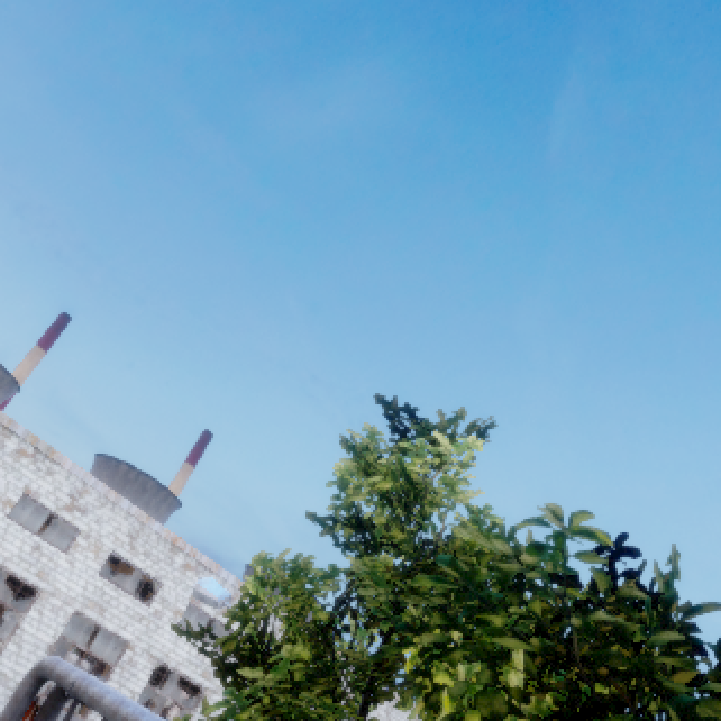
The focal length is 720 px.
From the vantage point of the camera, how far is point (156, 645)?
31025 millimetres

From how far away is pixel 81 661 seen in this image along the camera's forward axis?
65.9 m

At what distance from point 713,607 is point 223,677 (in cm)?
467

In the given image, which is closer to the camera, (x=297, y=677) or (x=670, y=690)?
(x=670, y=690)

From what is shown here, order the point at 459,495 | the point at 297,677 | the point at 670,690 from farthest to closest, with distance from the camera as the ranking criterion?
the point at 459,495
the point at 297,677
the point at 670,690

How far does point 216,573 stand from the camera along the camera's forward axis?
33031mm

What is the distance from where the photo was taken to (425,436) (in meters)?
8.79

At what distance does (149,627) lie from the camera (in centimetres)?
3087

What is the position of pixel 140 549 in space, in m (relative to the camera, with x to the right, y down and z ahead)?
(-9.47, 7.89, 30.81)

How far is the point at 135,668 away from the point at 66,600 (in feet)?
14.2

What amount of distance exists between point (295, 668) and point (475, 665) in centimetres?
332

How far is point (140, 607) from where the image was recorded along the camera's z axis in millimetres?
30643

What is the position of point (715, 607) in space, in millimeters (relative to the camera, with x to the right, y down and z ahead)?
(2056, 1421, 4507)

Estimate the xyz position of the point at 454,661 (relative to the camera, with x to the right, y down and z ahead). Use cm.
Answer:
(46, 152, 389)

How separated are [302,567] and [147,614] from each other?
2600 centimetres

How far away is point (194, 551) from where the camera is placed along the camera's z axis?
106 feet

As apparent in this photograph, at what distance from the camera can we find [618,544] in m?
5.73

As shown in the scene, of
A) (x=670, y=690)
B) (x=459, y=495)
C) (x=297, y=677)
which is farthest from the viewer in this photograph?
(x=459, y=495)

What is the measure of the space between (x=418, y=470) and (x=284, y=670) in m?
2.63

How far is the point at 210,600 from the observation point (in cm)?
1487

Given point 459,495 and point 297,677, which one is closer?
point 297,677

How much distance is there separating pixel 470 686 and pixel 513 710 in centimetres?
33
